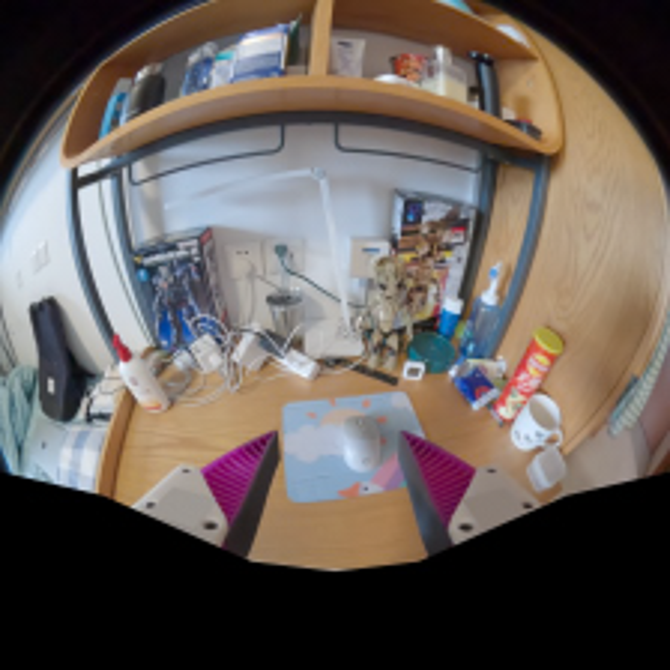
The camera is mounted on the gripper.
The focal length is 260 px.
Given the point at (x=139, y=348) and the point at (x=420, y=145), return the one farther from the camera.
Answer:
the point at (x=139, y=348)
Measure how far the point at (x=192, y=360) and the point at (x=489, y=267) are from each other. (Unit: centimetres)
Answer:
about 79.0 centimeters
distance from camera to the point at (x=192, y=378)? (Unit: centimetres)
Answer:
about 55.4 centimeters
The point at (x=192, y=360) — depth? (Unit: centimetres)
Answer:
about 58.7 centimeters
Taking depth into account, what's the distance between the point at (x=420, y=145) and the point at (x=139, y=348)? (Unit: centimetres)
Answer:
about 98.8 centimeters
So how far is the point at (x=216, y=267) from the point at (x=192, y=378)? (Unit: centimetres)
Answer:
about 27.0 centimeters
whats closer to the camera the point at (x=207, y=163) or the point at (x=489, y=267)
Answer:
the point at (x=207, y=163)
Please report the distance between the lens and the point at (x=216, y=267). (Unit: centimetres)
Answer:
about 56.0 centimeters
